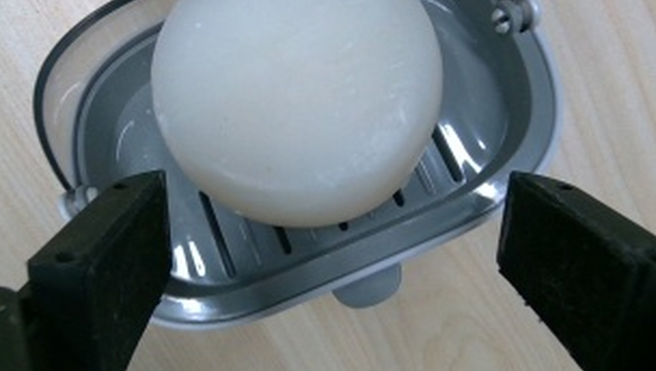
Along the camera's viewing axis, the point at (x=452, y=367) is 200 mm out.
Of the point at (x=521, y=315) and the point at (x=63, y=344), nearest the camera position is the point at (x=63, y=344).
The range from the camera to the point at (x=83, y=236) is 68 mm.
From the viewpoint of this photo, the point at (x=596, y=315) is 74 mm away.
